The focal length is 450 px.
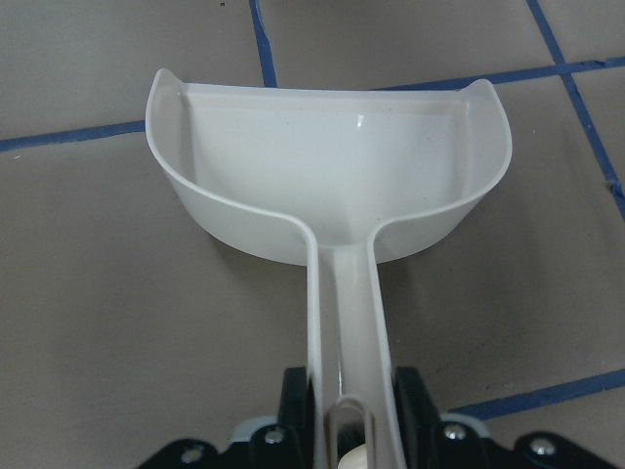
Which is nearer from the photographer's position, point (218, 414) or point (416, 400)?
point (416, 400)

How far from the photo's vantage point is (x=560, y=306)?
0.307 metres

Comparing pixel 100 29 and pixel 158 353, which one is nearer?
pixel 158 353

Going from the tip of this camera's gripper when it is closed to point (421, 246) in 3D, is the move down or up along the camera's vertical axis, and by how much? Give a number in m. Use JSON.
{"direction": "up", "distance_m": 0.052}

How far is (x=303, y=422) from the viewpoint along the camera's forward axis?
12.1cm

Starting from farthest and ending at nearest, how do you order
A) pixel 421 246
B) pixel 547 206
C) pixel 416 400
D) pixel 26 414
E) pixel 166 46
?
pixel 166 46 → pixel 547 206 → pixel 26 414 → pixel 421 246 → pixel 416 400

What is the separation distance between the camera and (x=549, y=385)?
0.289m

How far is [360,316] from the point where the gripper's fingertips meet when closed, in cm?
3.2

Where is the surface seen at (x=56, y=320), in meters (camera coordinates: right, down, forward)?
(-0.163, 0.053, 0.284)

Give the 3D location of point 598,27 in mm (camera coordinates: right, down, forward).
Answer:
(248, -182, 394)

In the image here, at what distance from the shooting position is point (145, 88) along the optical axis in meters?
0.345

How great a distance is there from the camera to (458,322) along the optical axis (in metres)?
0.299

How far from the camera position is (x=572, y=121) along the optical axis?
359mm

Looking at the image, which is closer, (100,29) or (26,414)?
(26,414)

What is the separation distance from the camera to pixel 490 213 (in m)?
0.328

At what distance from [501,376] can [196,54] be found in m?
0.323

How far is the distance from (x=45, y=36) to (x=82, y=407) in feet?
0.929

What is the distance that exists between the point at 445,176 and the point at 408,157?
0.029 meters

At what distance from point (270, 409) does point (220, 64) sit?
257 mm

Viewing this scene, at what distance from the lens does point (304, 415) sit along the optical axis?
0.407 ft

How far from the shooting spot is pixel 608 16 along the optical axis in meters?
0.400

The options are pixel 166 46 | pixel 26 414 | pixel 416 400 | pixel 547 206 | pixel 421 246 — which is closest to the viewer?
pixel 416 400

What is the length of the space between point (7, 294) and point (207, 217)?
0.522 feet

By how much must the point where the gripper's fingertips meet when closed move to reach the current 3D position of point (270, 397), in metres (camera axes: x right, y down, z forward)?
(-0.039, 0.041, 0.117)

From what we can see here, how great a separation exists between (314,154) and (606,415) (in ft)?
0.825

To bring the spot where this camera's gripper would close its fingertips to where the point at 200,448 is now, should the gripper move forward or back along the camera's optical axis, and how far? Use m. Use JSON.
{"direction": "back", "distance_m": 0.055}

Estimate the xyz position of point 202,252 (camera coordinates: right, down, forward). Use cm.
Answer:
(-7.6, 1.1, 30.5)
